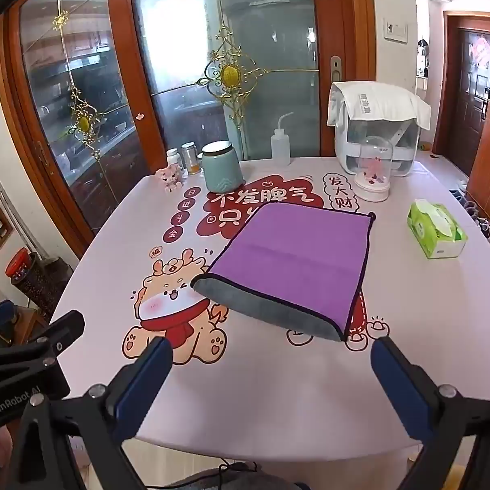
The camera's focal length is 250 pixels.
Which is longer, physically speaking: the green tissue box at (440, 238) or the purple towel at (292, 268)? The purple towel
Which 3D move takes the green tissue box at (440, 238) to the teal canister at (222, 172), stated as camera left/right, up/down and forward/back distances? 49.7 cm to the left, then 20.7 cm up, then 22.2 cm forward
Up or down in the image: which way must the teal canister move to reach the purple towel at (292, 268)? Down
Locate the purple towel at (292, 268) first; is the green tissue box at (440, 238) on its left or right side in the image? Right
